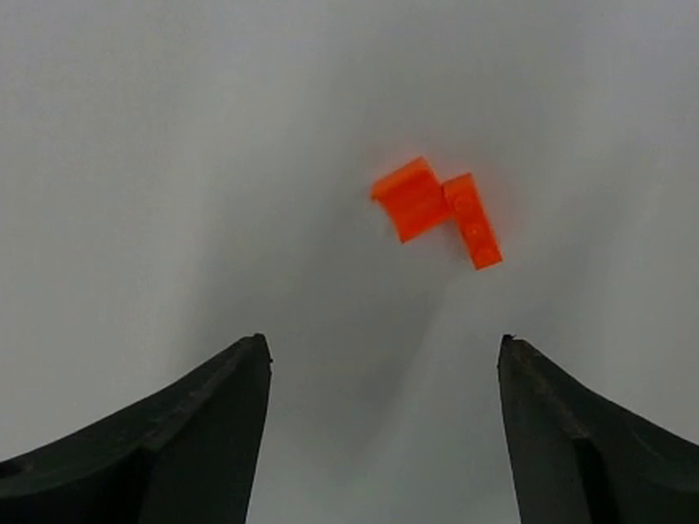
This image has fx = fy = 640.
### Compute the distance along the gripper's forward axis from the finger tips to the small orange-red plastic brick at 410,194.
42 mm.

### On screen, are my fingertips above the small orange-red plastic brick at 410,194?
No.

